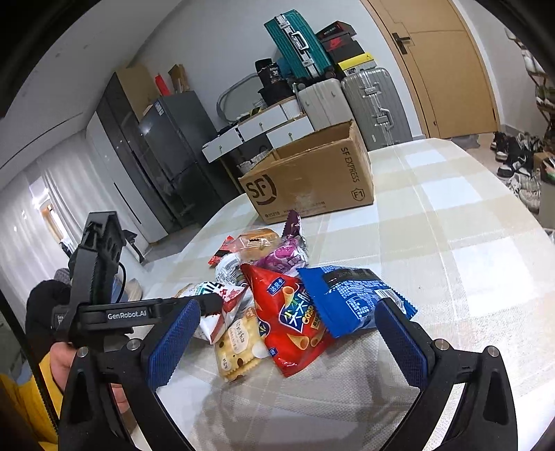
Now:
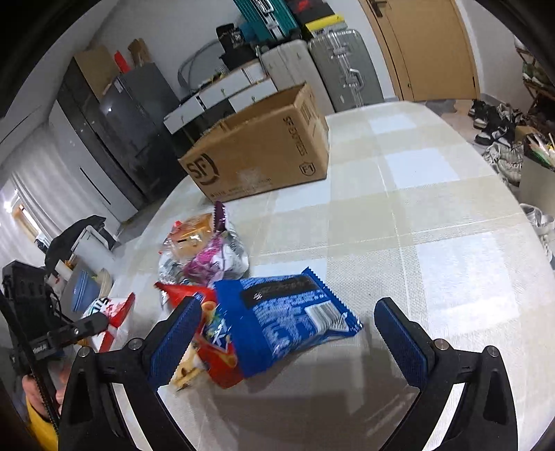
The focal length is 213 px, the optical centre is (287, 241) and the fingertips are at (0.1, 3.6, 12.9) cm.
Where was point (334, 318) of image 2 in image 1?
[396, 300]
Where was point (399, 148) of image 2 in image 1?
[432, 177]
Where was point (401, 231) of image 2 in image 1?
[439, 241]
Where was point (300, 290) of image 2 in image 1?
[368, 278]
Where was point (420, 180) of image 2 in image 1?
[451, 202]
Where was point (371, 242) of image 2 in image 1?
[416, 250]
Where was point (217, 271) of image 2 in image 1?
[296, 263]
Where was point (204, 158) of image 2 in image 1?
[265, 179]
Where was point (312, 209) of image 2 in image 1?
[362, 227]
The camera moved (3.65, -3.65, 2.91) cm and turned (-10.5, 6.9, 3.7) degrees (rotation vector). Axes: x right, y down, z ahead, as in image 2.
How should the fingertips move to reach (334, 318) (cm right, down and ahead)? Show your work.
In image 1: (396, 300)
Lens distortion: significant, but it mostly cancels in the depth
With the camera's turn undone = (396, 300) rotated by (10.5, -6.9, -3.7) degrees = (365, 252)
Disparity in y = 252 - 318 = -66 px
Pixels from centre = 252 - 241 = 11 px
Depth = (focal length * move down - pixels from centre * move ahead) / disparity = (213 * (-3.65) - 11 * 2.91) / (-66) = (-777.45 - 32.01) / (-66) = -809.46 / (-66) = 12.3 cm
Right of the camera ~ 2.9 cm
Down from the camera ~ 4.7 cm
Offset = (right, down, depth) - fingertips = (2.9, 4.7, 12.3) - (0.1, 3.6, 12.9) = (2.8, 1.1, -0.6) cm
Would the fingertips close on that exact spot? maybe
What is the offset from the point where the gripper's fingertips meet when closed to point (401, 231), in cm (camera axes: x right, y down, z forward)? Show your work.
In image 1: (439, 241)
Lens distortion: significant, but it mostly cancels in the depth
With the camera's turn undone = (439, 241) rotated by (10.5, -6.9, -3.7) degrees = (404, 194)
Disparity in y = 194 - 231 = -37 px
Pixels from centre = 194 - 241 = -47 px
Depth = (focal length * move down - pixels from centre * move ahead) / disparity = (213 * (-3.65) - (-47) * 2.91) / (-37) = (-777.45 - (-136.77)) / (-37) = -640.68 / (-37) = 17.3 cm
Right of the camera ~ 10.3 cm
Down from the camera ~ -0.9 cm
Offset = (right, down, depth) - fingertips = (10.3, -0.9, 17.3) - (0.1, 3.6, 12.9) = (10.2, -4.5, 4.4) cm
Would the fingertips close on that exact spot? no
